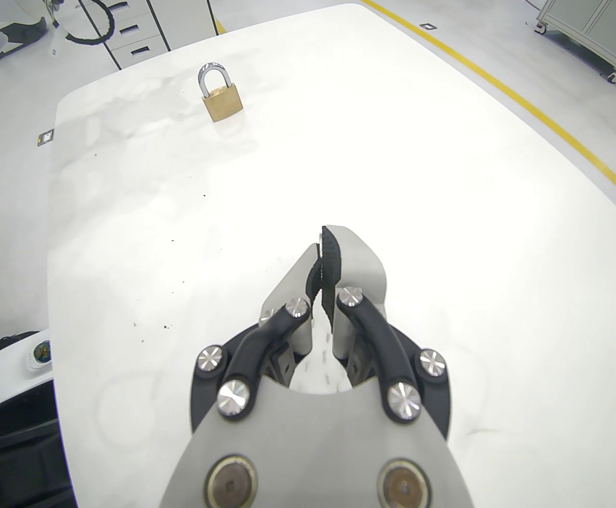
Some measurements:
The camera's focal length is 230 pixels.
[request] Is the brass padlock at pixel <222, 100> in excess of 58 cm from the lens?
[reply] no
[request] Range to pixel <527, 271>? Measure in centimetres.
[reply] 19.6 cm
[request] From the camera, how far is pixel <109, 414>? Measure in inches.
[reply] 6.5 in
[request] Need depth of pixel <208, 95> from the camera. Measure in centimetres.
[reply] 28.2 cm
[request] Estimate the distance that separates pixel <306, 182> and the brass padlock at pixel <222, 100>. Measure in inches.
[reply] 6.6 in
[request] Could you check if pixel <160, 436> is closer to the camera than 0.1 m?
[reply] no
